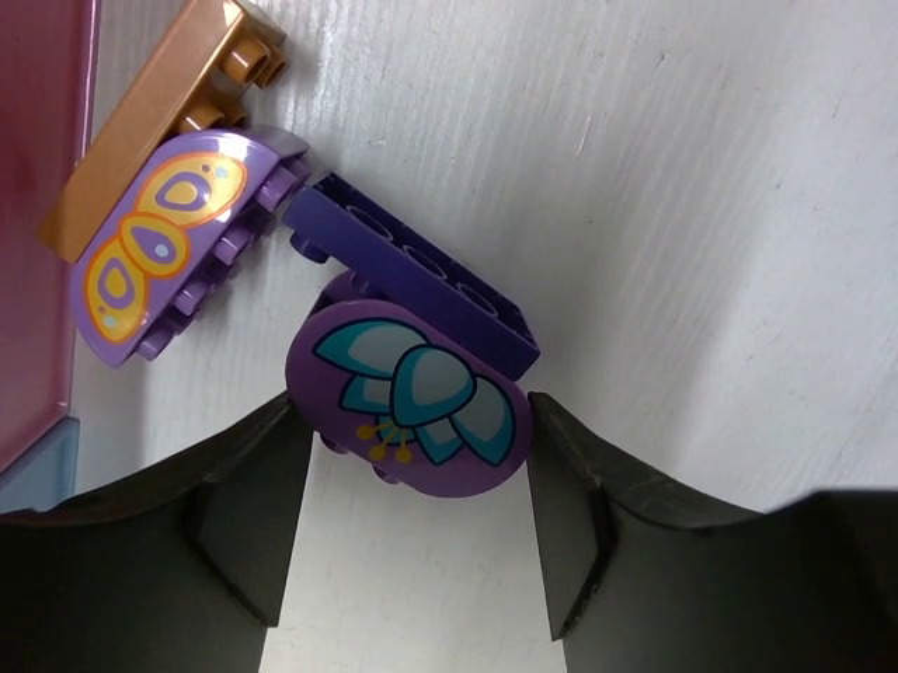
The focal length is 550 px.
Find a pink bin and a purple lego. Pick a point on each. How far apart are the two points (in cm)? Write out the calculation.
Pink bin: at (48, 35), depth ≈ 11.5 cm
Purple lego: at (204, 196), depth ≈ 11.1 cm
Difference in the image plane ≈ 4.9 cm
Depth difference = 11.5 − 11.1 = 0.4 cm
Total distance = √(difference in the image plane² + depth difference²) = √(4.9² + 0.4²) = 4.9 cm
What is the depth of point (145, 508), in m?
0.071
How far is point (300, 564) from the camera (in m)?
0.188
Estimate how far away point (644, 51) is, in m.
0.131
